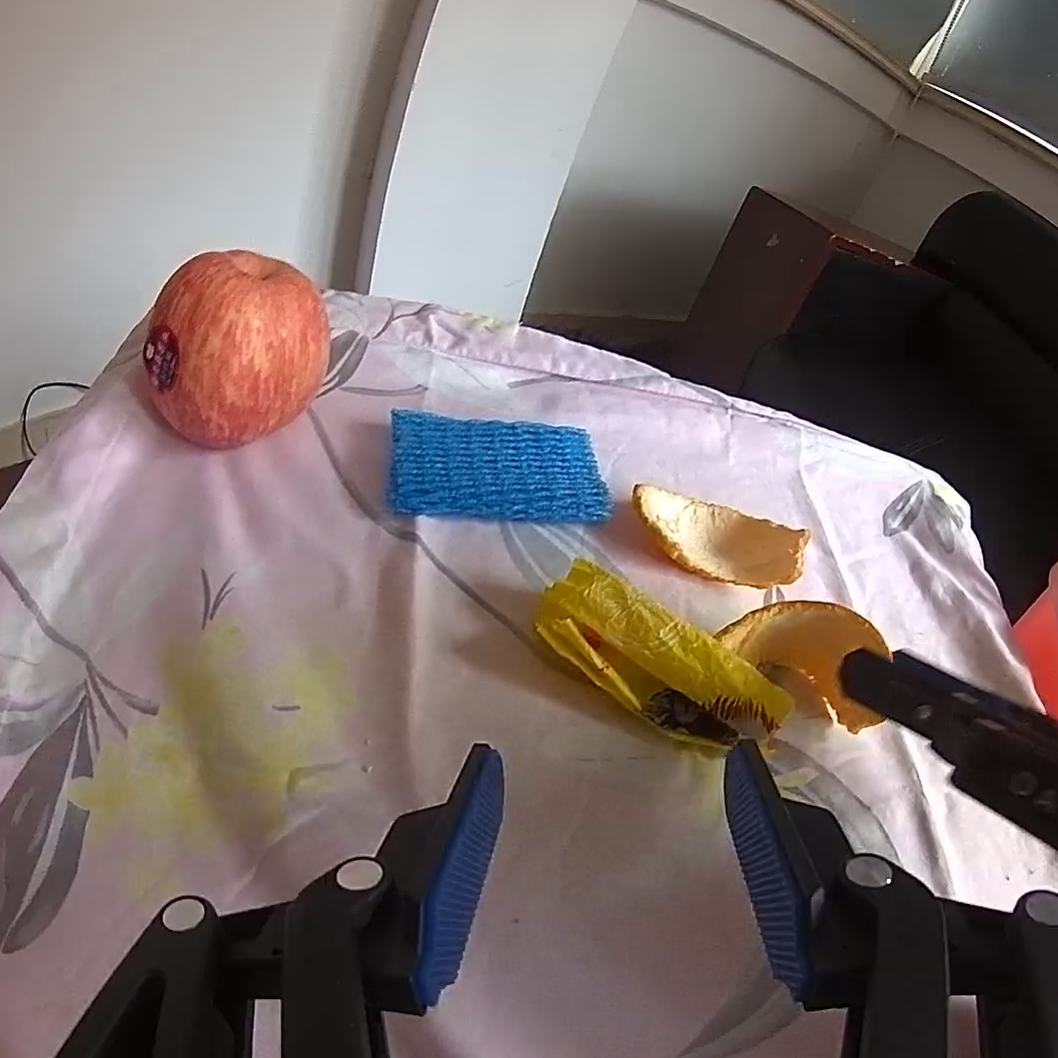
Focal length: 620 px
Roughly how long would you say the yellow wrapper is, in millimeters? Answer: 79 millimetres.
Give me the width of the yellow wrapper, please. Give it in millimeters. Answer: 35 millimetres.
